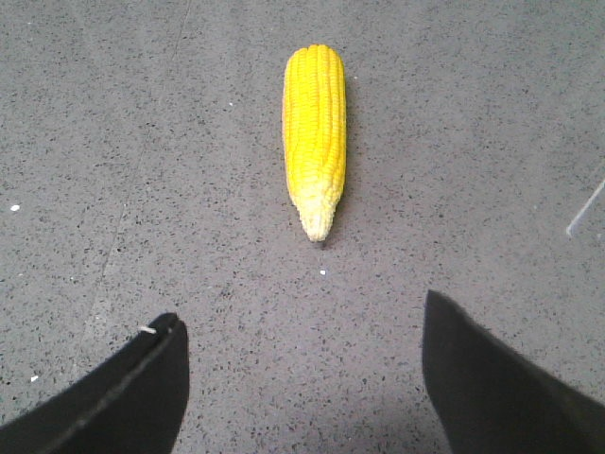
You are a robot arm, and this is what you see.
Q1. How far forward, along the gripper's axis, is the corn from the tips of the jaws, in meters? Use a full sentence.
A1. Looking down the gripper's axis, the fingertips are behind the corn by 0.251 meters.

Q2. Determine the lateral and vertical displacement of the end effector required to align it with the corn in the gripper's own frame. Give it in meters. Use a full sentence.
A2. Aligning the claw with the corn in the tool frame takes 0.006 meters to the right and 0.019 meters up.

